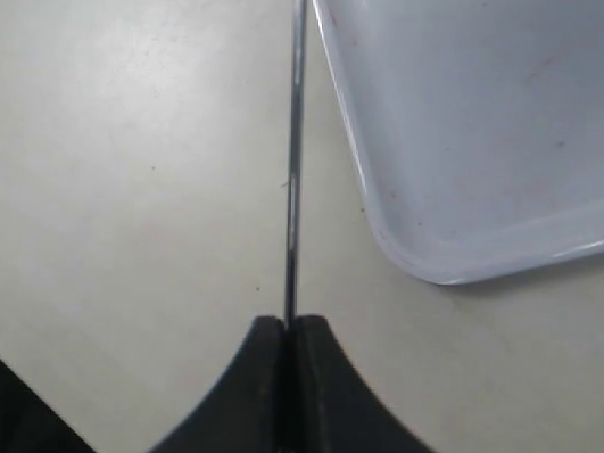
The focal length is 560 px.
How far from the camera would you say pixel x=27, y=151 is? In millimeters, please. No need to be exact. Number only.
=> 326
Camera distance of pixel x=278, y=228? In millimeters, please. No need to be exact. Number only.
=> 256
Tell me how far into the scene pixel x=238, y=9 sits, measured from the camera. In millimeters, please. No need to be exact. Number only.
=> 279
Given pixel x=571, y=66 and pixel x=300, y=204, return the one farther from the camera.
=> pixel x=300, y=204
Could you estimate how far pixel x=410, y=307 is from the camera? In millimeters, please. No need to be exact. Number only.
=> 229
